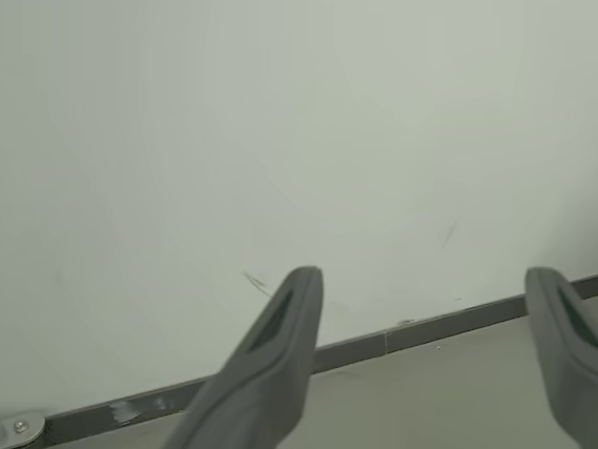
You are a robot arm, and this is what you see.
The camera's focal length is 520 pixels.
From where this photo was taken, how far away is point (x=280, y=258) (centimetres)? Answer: 70
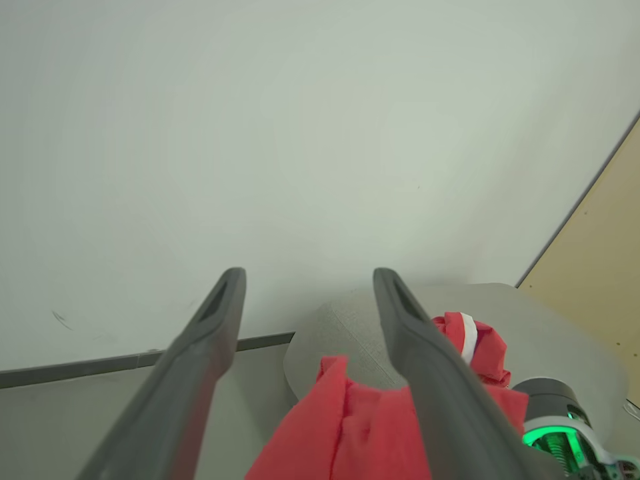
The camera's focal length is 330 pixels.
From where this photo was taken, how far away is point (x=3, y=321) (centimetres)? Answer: 61
